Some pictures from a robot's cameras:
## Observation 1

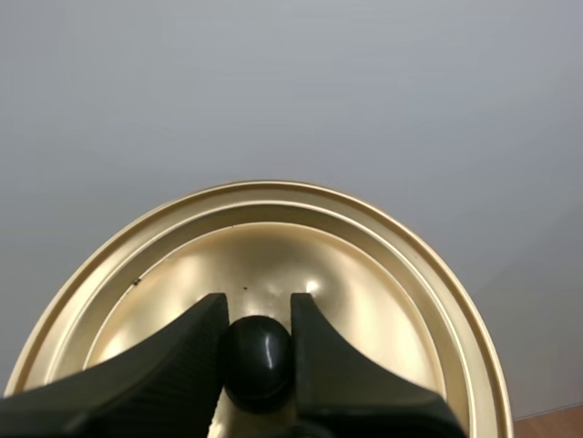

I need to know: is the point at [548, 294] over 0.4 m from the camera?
yes

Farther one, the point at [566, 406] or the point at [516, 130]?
Between the point at [566, 406] and the point at [516, 130], the one lying at greater depth is the point at [566, 406].

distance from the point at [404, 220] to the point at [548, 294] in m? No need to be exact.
Taking depth into account, the point at [404, 220] and the point at [548, 294] are 0.30 m apart.

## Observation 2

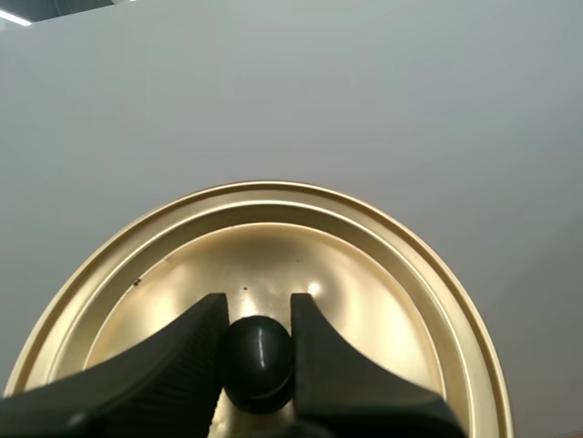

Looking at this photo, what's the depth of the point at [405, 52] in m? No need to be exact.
The photo places the point at [405, 52] at a depth of 0.40 m.

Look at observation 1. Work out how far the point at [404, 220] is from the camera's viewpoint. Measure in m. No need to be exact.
The distance from the camera to the point at [404, 220] is 0.43 m.

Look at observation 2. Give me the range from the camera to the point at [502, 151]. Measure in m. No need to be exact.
The distance between the camera and the point at [502, 151] comes out to 0.45 m.

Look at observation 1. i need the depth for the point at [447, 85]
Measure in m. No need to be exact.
The distance between the camera and the point at [447, 85] comes out to 0.37 m.

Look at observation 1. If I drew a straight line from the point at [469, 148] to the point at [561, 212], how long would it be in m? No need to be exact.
A string stretched from the point at [469, 148] to the point at [561, 212] would measure 0.19 m.

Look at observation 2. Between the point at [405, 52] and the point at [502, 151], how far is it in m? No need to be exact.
The real-world distance between the point at [502, 151] and the point at [405, 52] is approximately 0.18 m.

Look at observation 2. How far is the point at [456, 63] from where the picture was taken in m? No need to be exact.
From the lens, the point at [456, 63] is about 0.41 m away.

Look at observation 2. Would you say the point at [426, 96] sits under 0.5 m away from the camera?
yes

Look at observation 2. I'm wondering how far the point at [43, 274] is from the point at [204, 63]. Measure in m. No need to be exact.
The segment joining the point at [204, 63] and the point at [43, 274] has a length of 0.33 m.

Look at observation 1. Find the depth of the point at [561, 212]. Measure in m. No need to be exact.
In camera coordinates, the point at [561, 212] has a depth of 0.48 m.

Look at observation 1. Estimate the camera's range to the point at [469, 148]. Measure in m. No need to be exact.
The distance between the camera and the point at [469, 148] comes out to 0.41 m.

